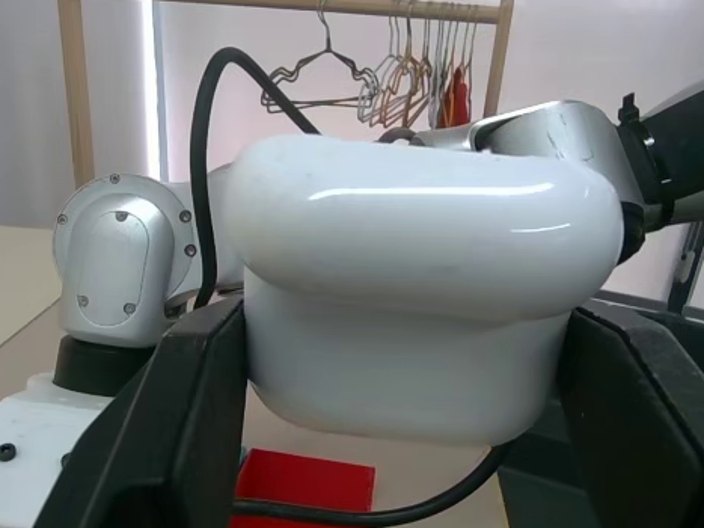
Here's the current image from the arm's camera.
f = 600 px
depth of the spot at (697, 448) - 6.2 cm.
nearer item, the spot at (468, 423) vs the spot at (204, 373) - The spot at (204, 373).
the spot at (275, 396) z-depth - 9.7 cm.
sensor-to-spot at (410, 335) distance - 9.0 cm.
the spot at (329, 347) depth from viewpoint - 9.2 cm.
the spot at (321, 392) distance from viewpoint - 9.5 cm.
